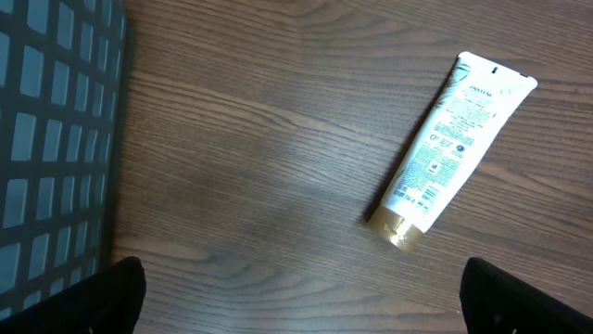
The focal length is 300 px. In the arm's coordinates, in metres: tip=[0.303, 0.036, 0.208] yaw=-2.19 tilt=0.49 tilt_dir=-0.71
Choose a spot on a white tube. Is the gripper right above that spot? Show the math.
White tube: pixel (486, 89)
Where the gripper would land: (286, 207)
Offset right in the picture ≈ 0.193 m
Offset up in the picture ≈ 0.118 m
Picture right, in the arm's axes = (cos(yaw), sin(yaw)) = (cos(-2.19), sin(-2.19)) = (-0.580, -0.814)
Picture up, in the arm's axes = (-sin(yaw), cos(yaw)) = (0.814, -0.580)
Move = offset right * picture right + offset up * picture up = 0.193 * (-0.580, -0.814) + 0.118 * (0.814, -0.580) = (-0.016, -0.226) m
New position = tip + move = (0.303, 0.036) + (-0.016, -0.226) = (0.287, -0.190) m
Distance to move = sqrt((-0.016)^2 + (-0.226)^2) = 0.227 m
Lined up (within 0.02 m)? 0.227 >= 0.02, so no
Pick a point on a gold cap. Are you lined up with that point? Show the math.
Gold cap: pixel (396, 230)
Where the gripper would land: (286, 207)
Offset right in the picture ≈ 0.098 m
Offset up in the picture ≈ -0.016 m
Picture right, in the arm's axes = (cos(yaw), sin(yaw)) = (cos(-2.19), sin(-2.19)) = (-0.580, -0.814)
Picture up, in the arm's axes = (-sin(yaw), cos(yaw)) = (0.814, -0.580)
Move = offset right * picture right + offset up * picture up = 0.098 * (-0.580, -0.814) + (-0.016) * (0.814, -0.580) = (-0.070, -0.070) m
New position = tip + move = (0.303, 0.036) + (-0.070, -0.070) = (0.233, -0.034) m
Distance to move = sqrt((-0.070)^2 + (-0.070)^2) = 0.099 m
Lined up (within 0.02 m)? 0.099 >= 0.02, so no
